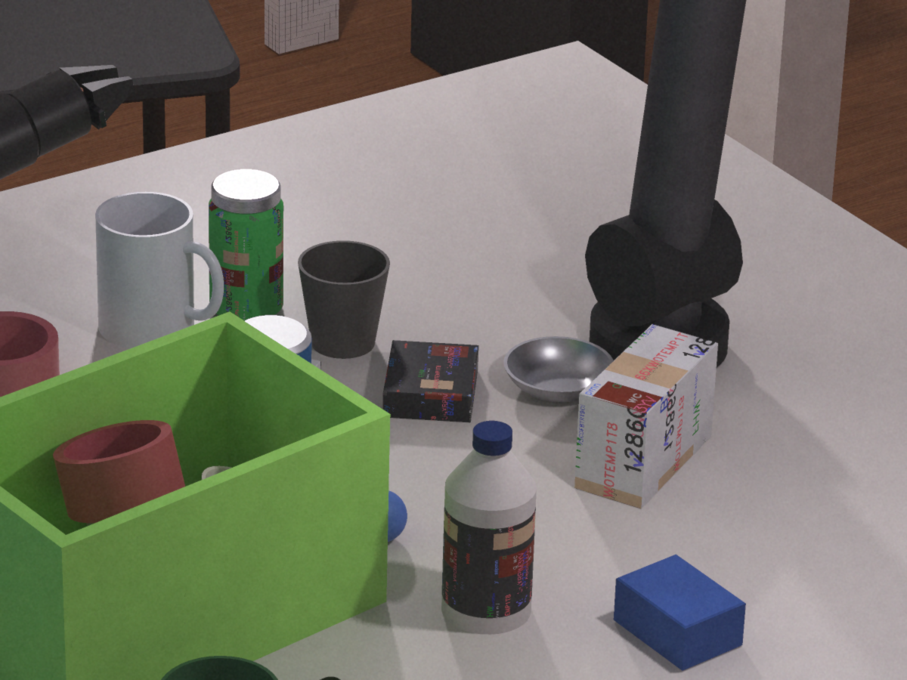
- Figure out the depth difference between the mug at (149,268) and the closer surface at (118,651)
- Around 0.47 m deeper.
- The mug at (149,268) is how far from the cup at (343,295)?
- I get 0.17 m.
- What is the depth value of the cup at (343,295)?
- The depth is 3.05 m.
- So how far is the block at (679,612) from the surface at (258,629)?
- My estimate is 0.32 m.
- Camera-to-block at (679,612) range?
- 2.69 m or so.
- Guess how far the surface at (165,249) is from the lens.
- Somewhere near 3.06 m.
